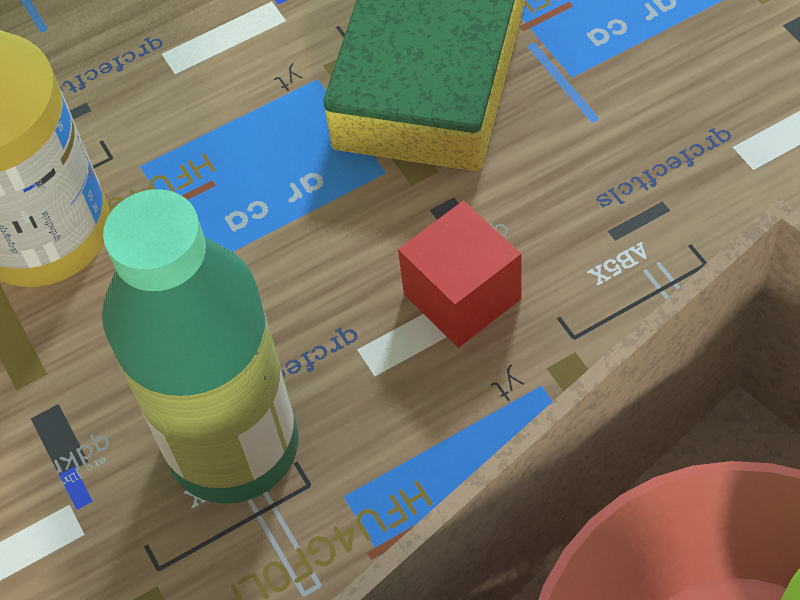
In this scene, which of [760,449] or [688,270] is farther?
[688,270]

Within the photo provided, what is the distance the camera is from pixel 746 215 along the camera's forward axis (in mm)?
634

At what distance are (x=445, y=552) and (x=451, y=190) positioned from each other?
0.23 metres

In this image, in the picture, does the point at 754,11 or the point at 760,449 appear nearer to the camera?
the point at 760,449

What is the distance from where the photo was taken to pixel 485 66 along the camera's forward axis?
0.64 metres

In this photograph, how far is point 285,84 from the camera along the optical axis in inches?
27.13

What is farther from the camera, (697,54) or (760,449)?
(697,54)

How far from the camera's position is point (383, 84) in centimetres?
64.1

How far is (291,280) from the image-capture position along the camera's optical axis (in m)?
0.63

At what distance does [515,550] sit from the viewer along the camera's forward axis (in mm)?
514

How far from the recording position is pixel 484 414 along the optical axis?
59.4 cm

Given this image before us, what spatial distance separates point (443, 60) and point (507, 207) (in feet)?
0.23

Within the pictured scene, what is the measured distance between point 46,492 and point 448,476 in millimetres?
159

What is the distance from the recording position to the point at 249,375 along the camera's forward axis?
0.51 metres

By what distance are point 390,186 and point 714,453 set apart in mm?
185

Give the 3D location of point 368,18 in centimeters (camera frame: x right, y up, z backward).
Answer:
(-1.4, 12.5, -66.1)

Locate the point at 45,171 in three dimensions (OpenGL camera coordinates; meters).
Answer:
(-0.140, 0.051, -0.587)
